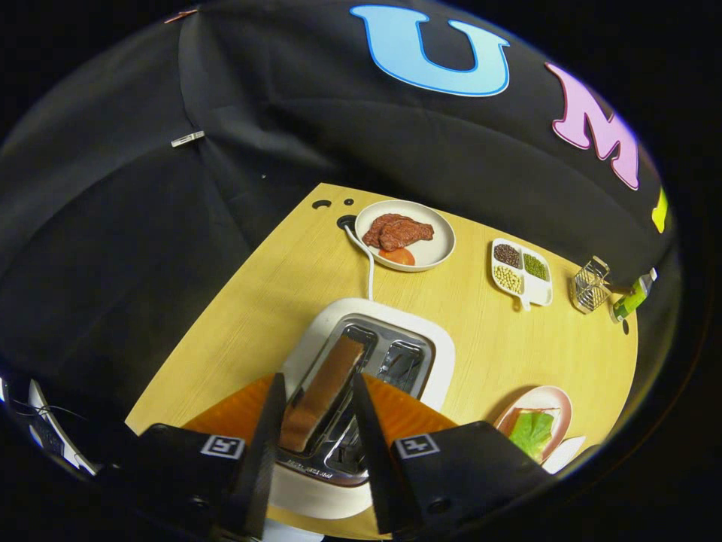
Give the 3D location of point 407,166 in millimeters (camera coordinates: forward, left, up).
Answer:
(530, -117, 281)

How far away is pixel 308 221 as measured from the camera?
0.522m

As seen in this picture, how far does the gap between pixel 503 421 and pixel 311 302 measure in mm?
369

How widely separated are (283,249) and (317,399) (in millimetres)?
384

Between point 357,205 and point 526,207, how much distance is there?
42.4 cm

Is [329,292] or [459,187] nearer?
[329,292]

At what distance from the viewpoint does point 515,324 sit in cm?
36.5

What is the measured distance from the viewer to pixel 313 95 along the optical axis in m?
0.425

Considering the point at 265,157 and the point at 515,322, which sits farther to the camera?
the point at 265,157

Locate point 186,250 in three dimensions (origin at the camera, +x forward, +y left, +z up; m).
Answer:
(0.588, 0.503, 0.076)

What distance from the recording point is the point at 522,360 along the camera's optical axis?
0.320 metres

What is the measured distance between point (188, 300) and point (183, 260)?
15.6 centimetres

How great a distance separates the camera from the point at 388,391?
0.115 m

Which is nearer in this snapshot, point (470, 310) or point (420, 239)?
point (470, 310)

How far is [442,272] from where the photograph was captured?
1.415 ft

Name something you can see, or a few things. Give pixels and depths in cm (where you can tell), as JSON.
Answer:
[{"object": "white toaster", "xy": [430, 354], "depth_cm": 17.3}, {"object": "white plate", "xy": [438, 252], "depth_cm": 46.2}, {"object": "small wire basket", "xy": [590, 284]}, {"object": "pink plate", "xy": [547, 395]}, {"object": "tomato slice", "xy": [398, 256], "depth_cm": 44.6}, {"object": "divided dish", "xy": [524, 290], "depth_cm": 39.2}]

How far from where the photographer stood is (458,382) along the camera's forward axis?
298 millimetres

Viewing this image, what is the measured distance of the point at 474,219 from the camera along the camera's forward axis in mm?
574
